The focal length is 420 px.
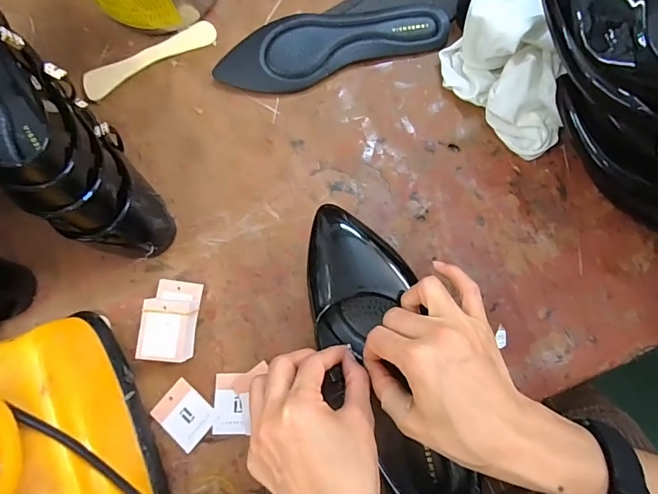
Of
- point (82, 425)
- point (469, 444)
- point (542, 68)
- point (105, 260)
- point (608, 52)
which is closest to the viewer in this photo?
point (469, 444)

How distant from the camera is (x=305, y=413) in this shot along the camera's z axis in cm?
27.3

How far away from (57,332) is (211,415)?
139 mm

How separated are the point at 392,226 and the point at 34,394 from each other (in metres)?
0.300

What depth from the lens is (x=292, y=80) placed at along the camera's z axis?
0.423 m

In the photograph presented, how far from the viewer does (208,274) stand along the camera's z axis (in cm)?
40.5

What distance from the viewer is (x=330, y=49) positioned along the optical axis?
42.1cm

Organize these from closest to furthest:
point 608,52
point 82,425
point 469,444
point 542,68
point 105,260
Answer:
point 469,444 → point 608,52 → point 82,425 → point 542,68 → point 105,260

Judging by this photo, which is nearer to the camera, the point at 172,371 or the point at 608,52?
the point at 608,52

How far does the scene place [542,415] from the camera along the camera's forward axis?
0.892ft

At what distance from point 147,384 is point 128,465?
0.213 feet

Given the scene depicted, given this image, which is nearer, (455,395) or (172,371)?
(455,395)

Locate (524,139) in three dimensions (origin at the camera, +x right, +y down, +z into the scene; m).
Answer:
(0.190, -0.104, 0.389)

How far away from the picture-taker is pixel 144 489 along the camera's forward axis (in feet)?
1.138

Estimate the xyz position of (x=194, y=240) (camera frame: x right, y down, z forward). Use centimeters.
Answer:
(-12.6, -0.7, 41.1)

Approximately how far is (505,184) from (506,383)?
0.645 ft

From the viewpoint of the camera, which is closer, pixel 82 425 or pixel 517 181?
pixel 82 425

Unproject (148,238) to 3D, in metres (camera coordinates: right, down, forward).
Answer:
(-0.154, -0.008, 0.377)

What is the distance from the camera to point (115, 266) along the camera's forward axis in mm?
412

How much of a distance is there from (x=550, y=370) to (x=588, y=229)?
0.446ft

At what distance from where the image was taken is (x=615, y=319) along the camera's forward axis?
365 millimetres

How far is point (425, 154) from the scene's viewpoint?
40.3 centimetres

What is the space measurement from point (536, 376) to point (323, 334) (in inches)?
7.56
